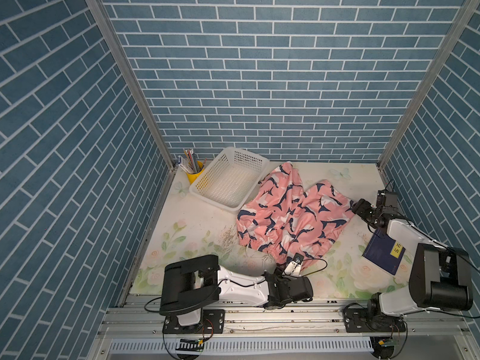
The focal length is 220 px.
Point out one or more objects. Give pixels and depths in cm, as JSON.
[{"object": "yellow metal pencil cup", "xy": [191, 177], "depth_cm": 106.4}, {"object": "striped pencil bundle", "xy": [195, 166], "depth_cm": 106.9}]
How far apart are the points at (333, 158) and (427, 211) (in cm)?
50.9
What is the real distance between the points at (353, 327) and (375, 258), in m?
0.280
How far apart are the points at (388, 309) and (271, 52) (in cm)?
92.4
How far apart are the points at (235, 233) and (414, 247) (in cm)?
65.4
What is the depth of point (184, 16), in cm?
74.2
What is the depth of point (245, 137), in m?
1.136
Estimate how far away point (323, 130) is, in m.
1.093
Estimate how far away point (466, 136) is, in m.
0.744
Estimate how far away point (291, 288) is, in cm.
62.0
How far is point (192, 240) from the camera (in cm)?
94.6
